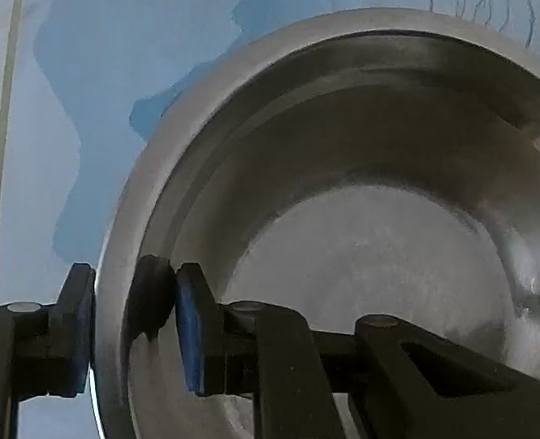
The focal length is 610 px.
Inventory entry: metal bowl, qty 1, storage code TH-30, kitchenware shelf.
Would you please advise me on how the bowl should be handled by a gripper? Please grip it firmly by the rim and keep it level while lifting.
How much distance separates the camera from the spot at column 412, row 393? 7.9 centimetres
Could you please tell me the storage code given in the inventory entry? The code is TH-30.
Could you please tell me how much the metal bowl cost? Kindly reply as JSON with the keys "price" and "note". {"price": null, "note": "The price can't be told from the photo."}
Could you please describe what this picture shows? The picture shows a shiny metal bowl on a blue and white patterned surface, with dark gripper fingers at its rim and in front of it.
What is the depth value of the steel bowl at column 386, row 206? 19.5 centimetres
Please tell me the depth of the spot at column 411, row 128 as seen from the camera. 19.0 centimetres
